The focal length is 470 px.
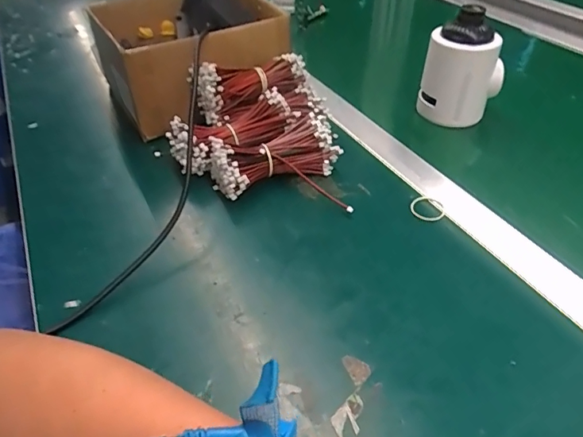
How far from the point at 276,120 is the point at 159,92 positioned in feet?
0.495

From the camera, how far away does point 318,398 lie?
0.302m

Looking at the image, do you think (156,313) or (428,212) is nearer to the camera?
(156,313)

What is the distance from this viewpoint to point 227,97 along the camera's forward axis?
19.50 inches

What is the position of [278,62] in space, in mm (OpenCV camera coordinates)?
(-15, -176, 527)

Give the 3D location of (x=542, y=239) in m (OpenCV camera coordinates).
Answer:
(0.353, 0.030, 0.658)

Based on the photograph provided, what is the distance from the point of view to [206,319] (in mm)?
351

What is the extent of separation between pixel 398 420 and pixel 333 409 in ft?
0.131

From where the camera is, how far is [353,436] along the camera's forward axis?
0.281m

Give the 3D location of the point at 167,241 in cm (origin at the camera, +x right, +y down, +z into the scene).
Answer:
(-10.8, 2.1, 40.8)

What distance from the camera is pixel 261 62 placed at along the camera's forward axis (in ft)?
1.740

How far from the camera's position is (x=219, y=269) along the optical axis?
15.18 inches

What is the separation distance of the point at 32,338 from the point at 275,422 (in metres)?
0.160

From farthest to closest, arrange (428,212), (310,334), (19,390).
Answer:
(428,212) > (310,334) > (19,390)

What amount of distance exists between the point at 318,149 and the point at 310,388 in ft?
0.793

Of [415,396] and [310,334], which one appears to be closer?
[415,396]

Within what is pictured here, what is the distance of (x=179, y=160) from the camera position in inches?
19.00

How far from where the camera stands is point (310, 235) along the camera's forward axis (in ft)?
1.357

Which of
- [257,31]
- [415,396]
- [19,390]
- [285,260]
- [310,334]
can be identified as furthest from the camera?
[257,31]

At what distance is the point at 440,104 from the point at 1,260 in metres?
0.650

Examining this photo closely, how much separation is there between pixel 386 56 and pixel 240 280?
3.484 ft

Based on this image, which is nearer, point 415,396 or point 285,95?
point 415,396

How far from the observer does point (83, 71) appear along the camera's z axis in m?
0.710
